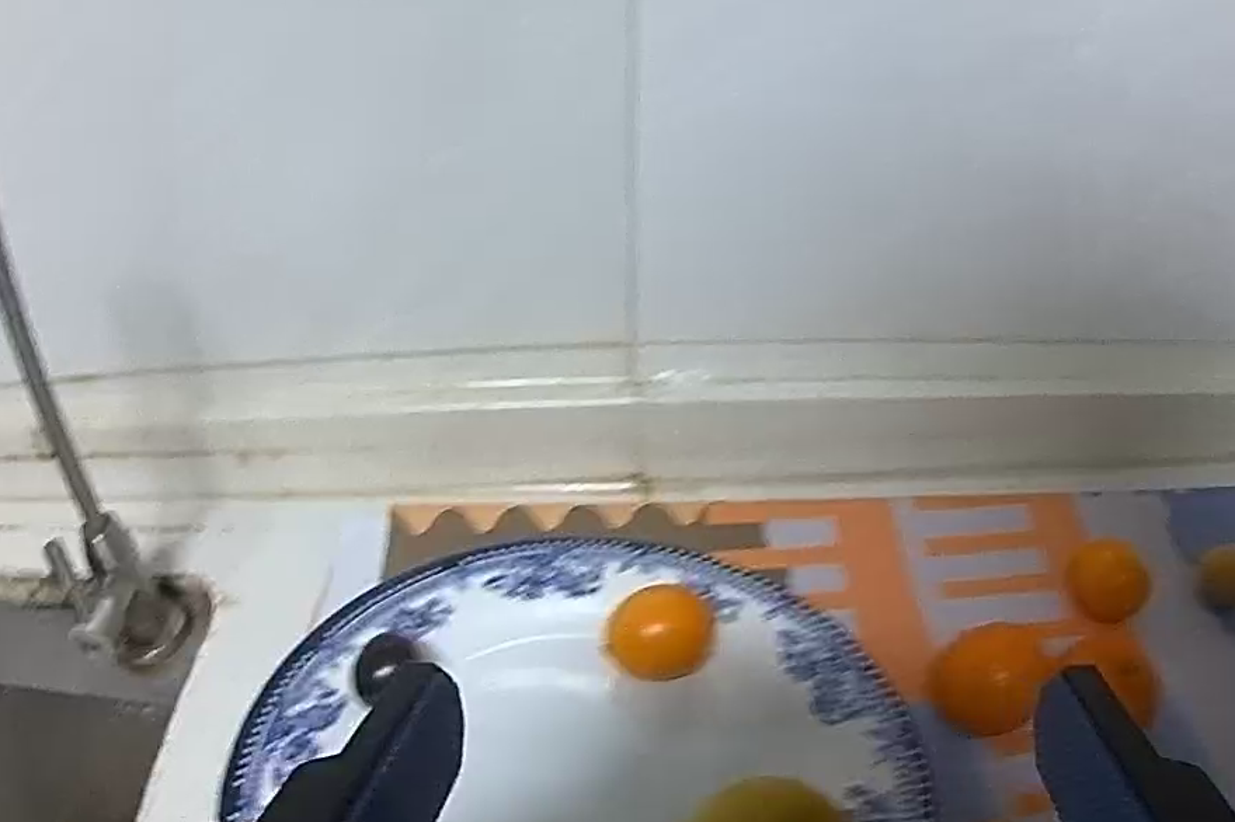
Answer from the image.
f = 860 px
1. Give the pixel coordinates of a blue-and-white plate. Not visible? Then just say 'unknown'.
<827, 655>
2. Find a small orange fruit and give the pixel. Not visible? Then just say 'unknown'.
<663, 629>
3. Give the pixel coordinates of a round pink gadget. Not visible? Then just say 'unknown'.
unknown
